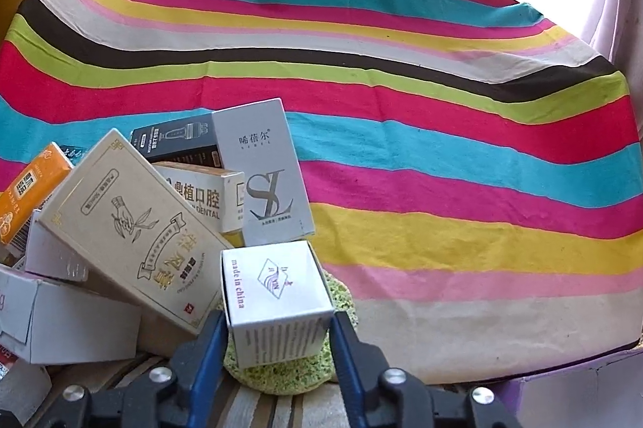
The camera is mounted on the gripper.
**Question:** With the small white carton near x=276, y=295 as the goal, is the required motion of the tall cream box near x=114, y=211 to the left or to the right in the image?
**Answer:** right

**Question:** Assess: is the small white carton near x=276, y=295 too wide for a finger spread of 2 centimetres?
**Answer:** Yes

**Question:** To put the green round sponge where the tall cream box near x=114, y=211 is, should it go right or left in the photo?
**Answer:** left

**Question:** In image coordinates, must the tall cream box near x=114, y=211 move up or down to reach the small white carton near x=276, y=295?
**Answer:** down

